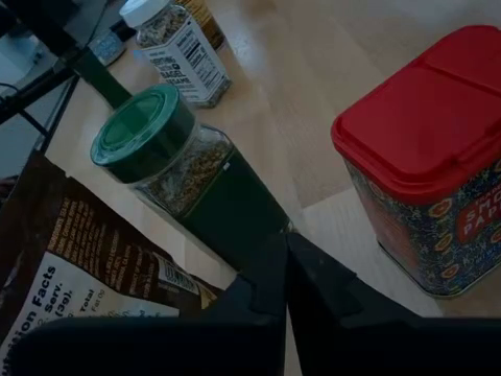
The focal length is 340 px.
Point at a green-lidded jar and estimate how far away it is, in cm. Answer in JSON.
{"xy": [170, 156], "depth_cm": 12.9}
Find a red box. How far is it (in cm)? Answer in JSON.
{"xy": [455, 139], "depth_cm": 9.2}
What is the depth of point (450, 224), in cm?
10.5
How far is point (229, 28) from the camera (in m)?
0.43
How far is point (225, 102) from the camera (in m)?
0.33
